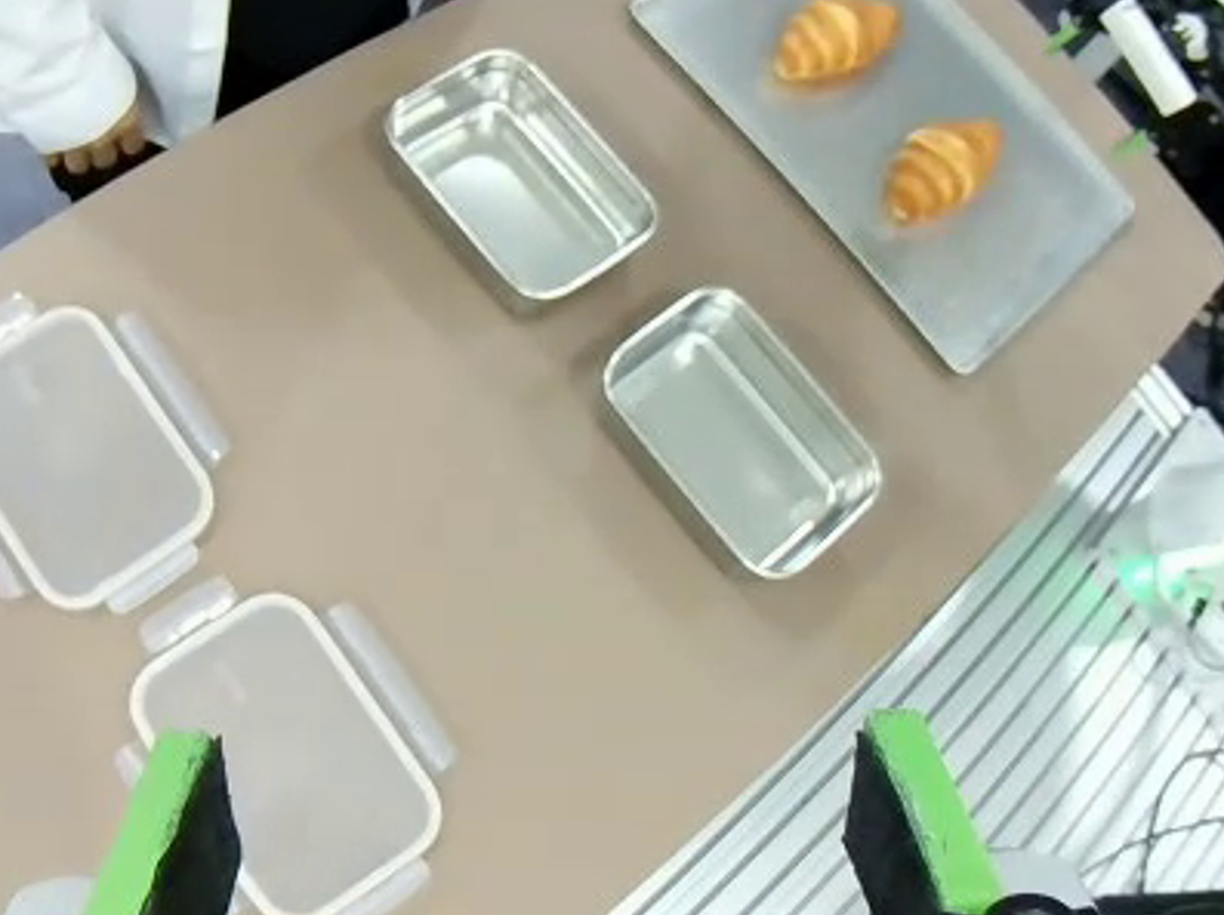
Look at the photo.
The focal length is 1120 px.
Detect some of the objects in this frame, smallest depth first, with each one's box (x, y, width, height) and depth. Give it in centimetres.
metal tray: [604, 287, 278, 292]; 77.9 cm
metal tray: [385, 49, 272, 262]; 80.7 cm
croissant: [885, 120, 120, 105]; 84.8 cm

